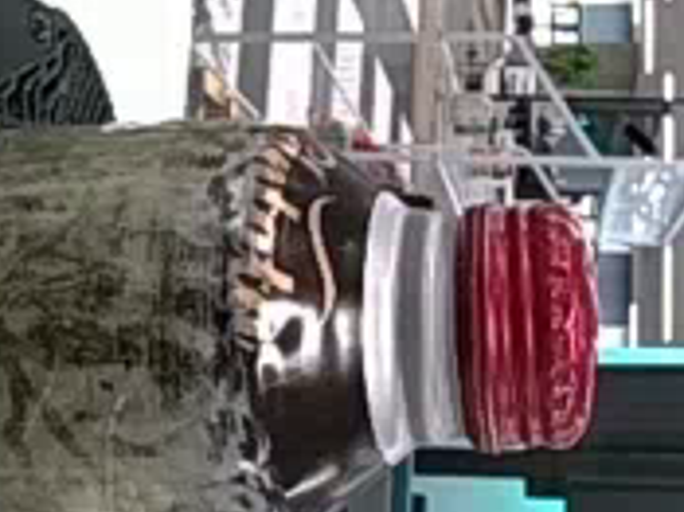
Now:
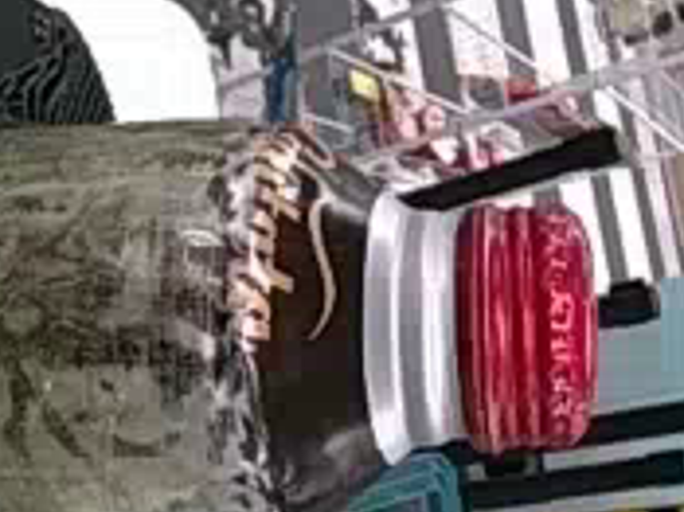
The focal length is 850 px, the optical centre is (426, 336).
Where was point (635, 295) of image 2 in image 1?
hidden
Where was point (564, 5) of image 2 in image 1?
[367, 75]
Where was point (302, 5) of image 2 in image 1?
out of view
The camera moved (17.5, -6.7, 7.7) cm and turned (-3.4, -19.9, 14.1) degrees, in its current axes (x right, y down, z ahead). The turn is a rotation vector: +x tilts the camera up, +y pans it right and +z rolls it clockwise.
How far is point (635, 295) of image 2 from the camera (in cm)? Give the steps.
Same point in image 1: hidden, so can't triangulate
Estimated depth ≈ 159.2 cm
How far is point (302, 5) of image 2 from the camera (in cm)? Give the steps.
Same point in image 1: out of view, so can't triangulate
Estimated depth ≈ 244.2 cm
